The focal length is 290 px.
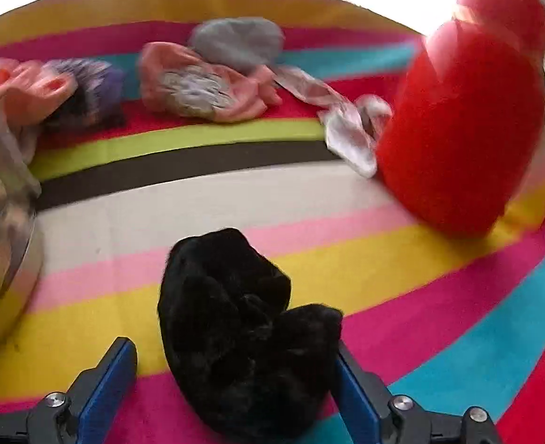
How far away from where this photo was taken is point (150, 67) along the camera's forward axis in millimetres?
225

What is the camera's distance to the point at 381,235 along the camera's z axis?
0.170m

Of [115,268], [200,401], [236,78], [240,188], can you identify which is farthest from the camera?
[236,78]

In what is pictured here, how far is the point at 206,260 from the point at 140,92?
217mm

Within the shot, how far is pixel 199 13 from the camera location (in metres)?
0.260

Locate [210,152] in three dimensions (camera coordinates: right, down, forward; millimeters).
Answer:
(-44, -52, 206)

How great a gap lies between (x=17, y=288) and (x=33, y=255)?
0.071 feet

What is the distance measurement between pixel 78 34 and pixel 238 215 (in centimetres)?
27.4

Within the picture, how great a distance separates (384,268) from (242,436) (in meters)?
0.113

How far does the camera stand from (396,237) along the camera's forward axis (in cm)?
17.2

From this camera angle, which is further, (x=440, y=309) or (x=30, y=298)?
(x=440, y=309)

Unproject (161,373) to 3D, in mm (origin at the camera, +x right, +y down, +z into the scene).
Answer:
(-41, 57, 93)

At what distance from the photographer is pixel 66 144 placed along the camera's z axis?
0.198 meters

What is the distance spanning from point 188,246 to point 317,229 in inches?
3.46

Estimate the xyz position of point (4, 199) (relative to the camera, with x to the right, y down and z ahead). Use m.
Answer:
(-0.112, -0.015, 0.085)

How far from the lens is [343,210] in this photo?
181 mm

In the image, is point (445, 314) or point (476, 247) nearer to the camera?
point (445, 314)

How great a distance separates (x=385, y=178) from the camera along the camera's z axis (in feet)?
0.702

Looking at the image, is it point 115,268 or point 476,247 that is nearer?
point 115,268

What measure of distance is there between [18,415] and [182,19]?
35.4 cm

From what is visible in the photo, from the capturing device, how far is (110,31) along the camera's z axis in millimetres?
225

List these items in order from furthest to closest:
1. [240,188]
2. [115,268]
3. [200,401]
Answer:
[240,188]
[115,268]
[200,401]

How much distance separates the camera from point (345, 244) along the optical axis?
159mm
